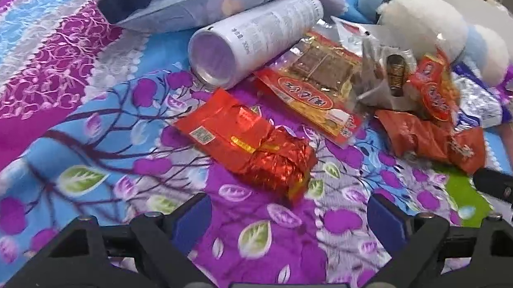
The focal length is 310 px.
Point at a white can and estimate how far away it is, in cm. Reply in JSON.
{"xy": [225, 50], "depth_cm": 24.9}
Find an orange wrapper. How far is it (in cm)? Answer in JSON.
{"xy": [264, 155], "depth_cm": 20.8}
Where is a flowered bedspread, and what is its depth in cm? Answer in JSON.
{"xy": [94, 140], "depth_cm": 16.1}
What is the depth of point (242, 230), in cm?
17.4
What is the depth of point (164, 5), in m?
0.232
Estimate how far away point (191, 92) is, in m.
0.255
